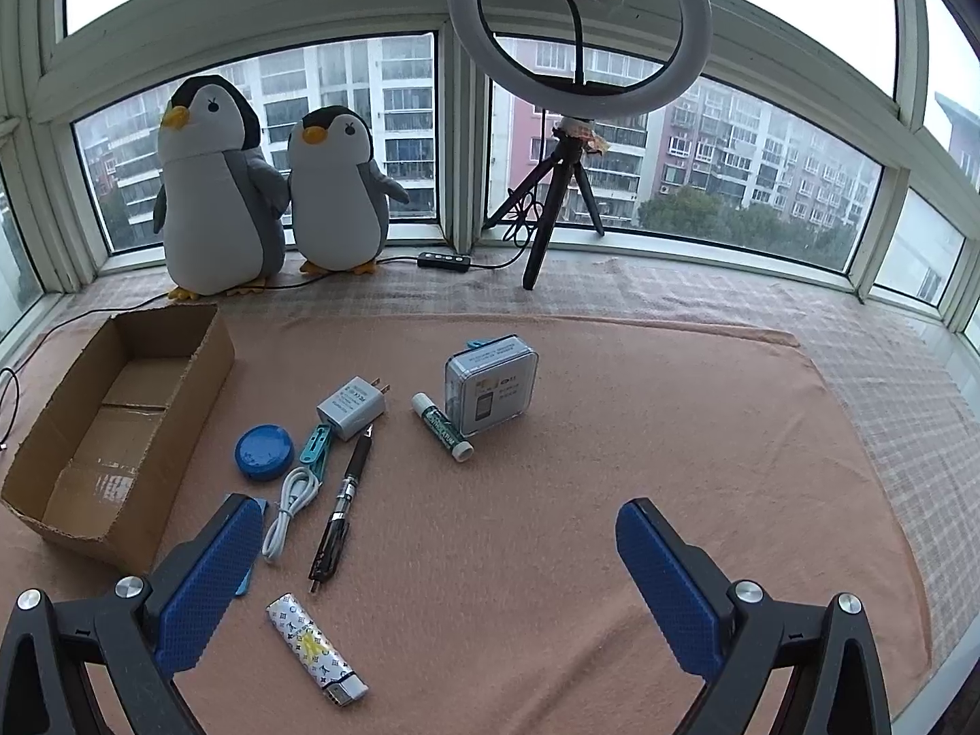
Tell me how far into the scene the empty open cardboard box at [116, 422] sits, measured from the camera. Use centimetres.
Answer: 34.3cm
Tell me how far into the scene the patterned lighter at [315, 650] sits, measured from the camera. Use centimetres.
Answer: 20.7cm
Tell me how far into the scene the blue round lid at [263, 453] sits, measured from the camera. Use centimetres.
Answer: 31.3cm
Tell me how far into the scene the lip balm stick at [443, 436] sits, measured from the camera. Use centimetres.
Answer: 32.8cm
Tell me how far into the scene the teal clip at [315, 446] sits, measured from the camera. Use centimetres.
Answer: 31.0cm
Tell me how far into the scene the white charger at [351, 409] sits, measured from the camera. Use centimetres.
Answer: 33.6cm
